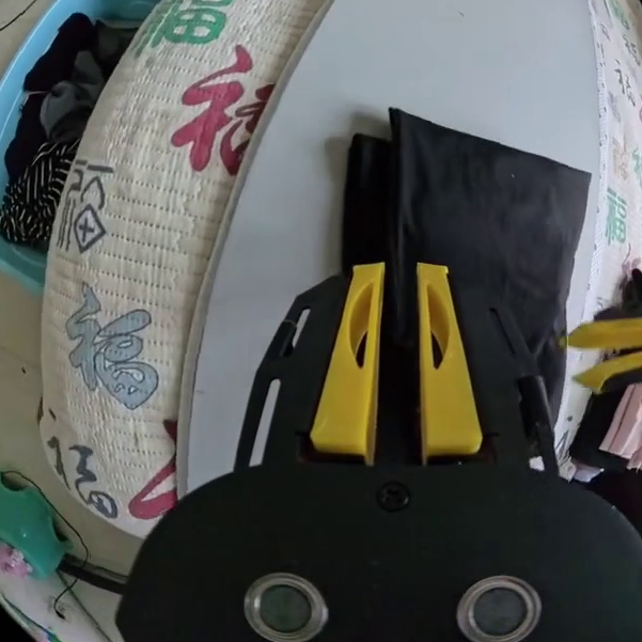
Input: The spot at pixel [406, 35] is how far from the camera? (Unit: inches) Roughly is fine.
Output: 8
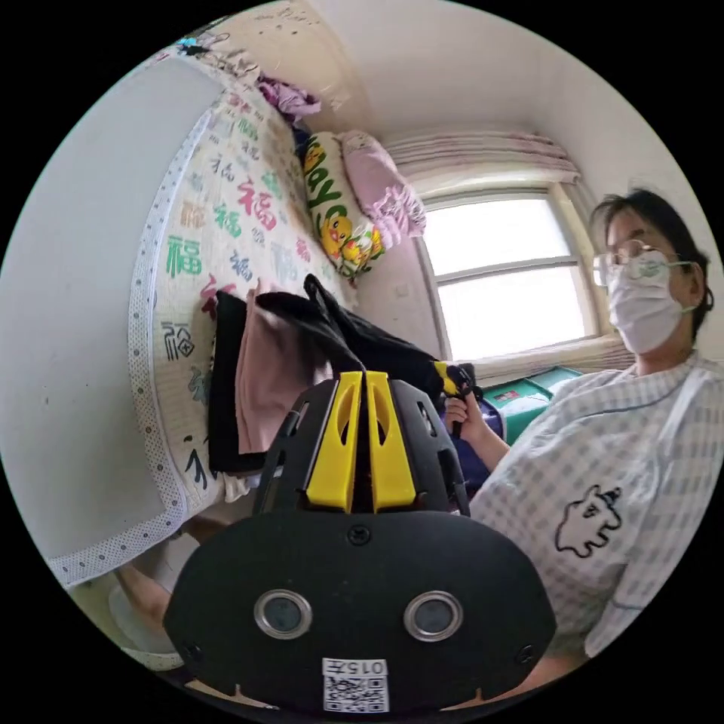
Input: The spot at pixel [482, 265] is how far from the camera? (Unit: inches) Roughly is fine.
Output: 62
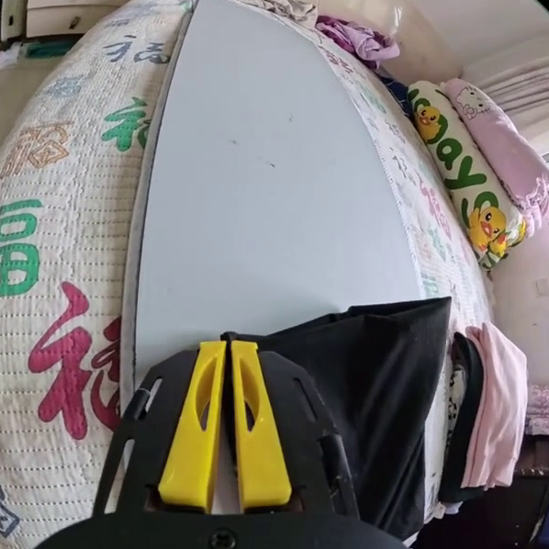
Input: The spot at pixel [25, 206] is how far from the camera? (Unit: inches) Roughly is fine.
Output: 6
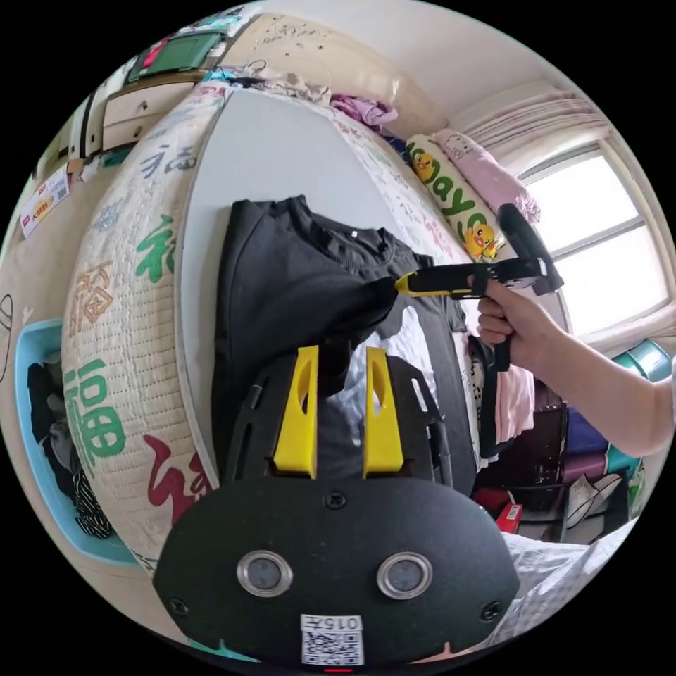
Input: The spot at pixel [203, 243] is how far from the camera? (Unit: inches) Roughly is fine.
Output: 7
